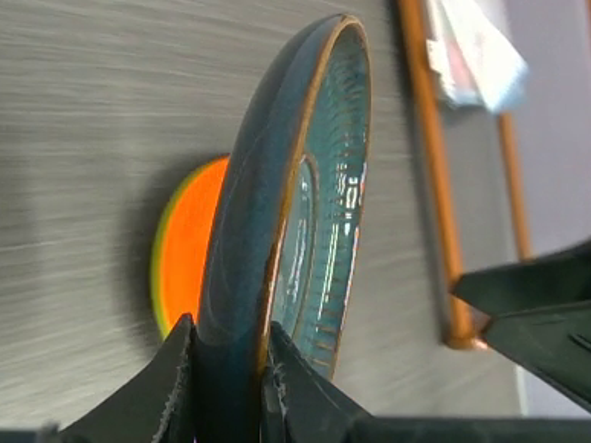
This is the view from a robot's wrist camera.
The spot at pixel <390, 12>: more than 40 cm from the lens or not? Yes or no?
yes
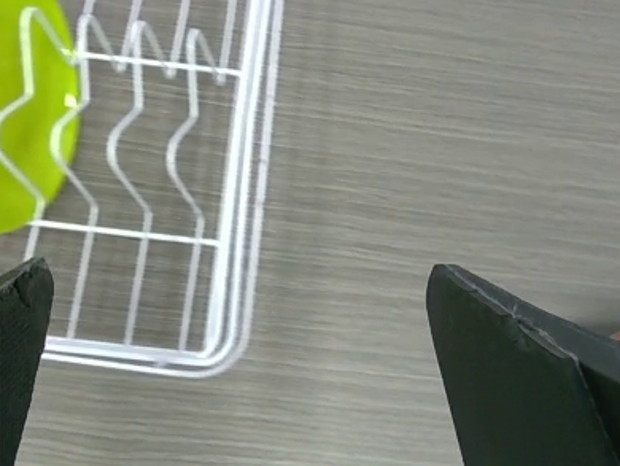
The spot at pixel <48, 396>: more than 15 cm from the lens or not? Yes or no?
yes
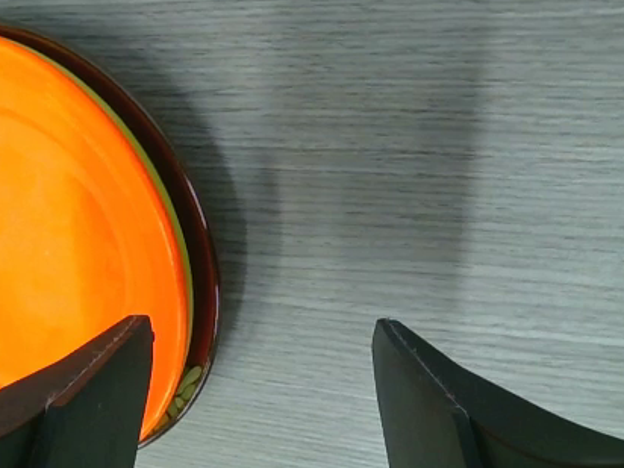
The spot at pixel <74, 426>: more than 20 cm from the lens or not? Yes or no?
no
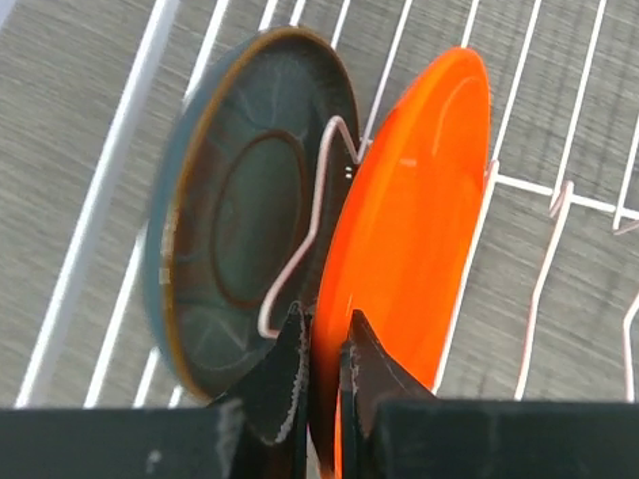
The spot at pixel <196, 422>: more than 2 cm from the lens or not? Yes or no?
yes
